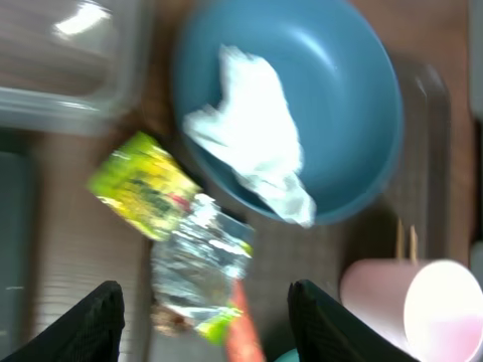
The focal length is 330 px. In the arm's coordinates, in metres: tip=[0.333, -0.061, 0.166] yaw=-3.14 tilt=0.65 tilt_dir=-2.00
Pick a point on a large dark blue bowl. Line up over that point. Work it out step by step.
Large dark blue bowl: at (311, 35)
Where the gripper would land: (139, 250)
Gap right in the image: about 0.147 m
Gap up in the image: about 0.197 m
Image right, in the arm's axes = (cos(yaw), sin(yaw)) = (cos(-3.14), sin(-3.14)) = (-1.000, -0.002)
Image up, in the arm's axes = (-sin(yaw), cos(yaw)) = (0.002, -1.000)
Move = gap right * image right + gap up * image up = 0.147 * (-1.000, -0.002) + 0.197 * (0.002, -1.000) = (-0.147, -0.197) m
Goal = tip + move = (0.333, -0.061) + (-0.147, -0.197) = (0.186, -0.258) m
Distance to move = sqrt((-0.147)^2 + (-0.197)^2) = 0.246 m
Lined up before the move (within 0.02 m)? 0.246 >= 0.02, so no
